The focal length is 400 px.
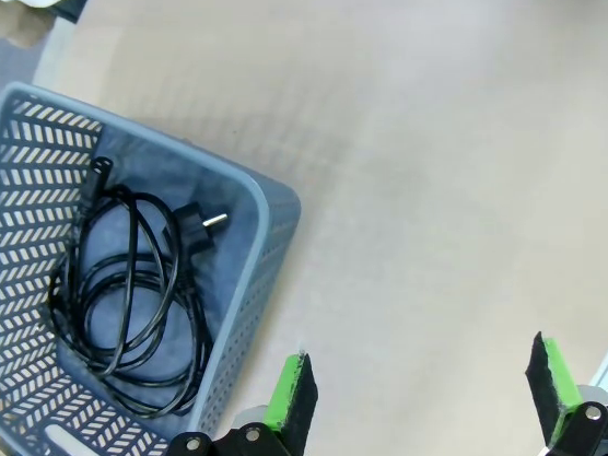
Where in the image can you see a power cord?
[136, 300]

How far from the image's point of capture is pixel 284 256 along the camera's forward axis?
304mm

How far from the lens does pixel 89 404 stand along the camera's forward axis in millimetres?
342

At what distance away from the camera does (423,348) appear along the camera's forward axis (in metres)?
0.294

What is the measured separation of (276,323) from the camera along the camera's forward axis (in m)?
0.315

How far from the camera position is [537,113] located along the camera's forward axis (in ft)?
0.857

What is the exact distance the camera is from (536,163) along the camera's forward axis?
265mm

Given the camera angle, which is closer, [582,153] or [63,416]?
[582,153]

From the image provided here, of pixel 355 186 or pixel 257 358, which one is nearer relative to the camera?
pixel 355 186

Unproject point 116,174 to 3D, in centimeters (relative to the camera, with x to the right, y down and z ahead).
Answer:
(-16.8, -4.9, 32.7)

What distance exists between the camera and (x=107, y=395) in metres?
0.355

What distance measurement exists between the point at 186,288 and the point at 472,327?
0.746 ft

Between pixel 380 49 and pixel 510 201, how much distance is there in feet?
0.502

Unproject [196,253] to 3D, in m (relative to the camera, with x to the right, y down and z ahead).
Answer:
(-0.082, 0.019, 0.293)

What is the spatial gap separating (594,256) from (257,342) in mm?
290

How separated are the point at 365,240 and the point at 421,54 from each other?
15.0 centimetres

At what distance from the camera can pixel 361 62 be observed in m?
0.284
